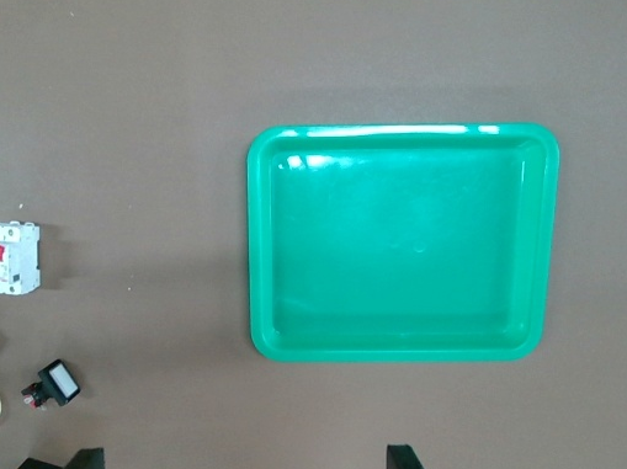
(1) The green tray: how wide (cm)?
Solution: 32.9 centimeters
(2) How far from the camera would you say the green tray is (cm)?
Solution: 54.8 centimeters
